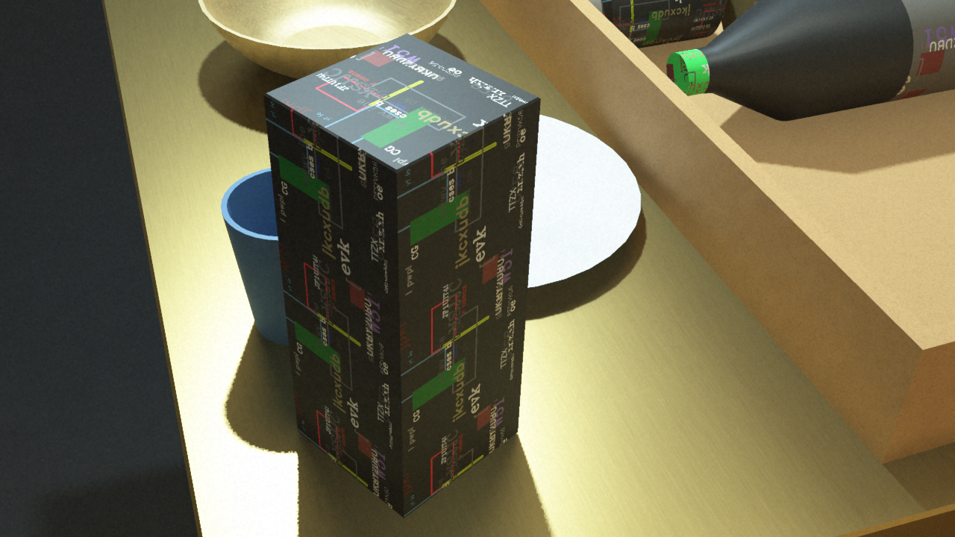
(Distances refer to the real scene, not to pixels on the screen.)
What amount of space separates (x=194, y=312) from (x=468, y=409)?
194 millimetres

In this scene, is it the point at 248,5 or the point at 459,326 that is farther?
the point at 248,5

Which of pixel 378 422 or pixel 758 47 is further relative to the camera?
pixel 758 47

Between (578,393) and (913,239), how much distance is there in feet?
0.835

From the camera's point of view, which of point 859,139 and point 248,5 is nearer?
point 859,139

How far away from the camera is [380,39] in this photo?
0.890 meters

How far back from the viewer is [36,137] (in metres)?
2.390

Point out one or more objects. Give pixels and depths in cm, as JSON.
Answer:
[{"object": "bowl", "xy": [319, 28], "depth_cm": 90.1}]

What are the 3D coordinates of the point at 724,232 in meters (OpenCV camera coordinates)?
(0.141, -0.021, 0.657)

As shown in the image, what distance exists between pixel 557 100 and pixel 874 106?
0.753ft

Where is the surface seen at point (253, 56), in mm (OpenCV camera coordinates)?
(-157, -148, 800)

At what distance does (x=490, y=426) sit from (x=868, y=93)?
0.404m

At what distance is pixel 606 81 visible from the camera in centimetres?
76.2

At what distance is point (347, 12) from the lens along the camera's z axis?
0.916 metres

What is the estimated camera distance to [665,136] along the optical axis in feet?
2.296

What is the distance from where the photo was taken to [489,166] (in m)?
0.448

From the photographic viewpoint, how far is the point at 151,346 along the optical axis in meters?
1.893

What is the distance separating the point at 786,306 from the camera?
2.003 feet
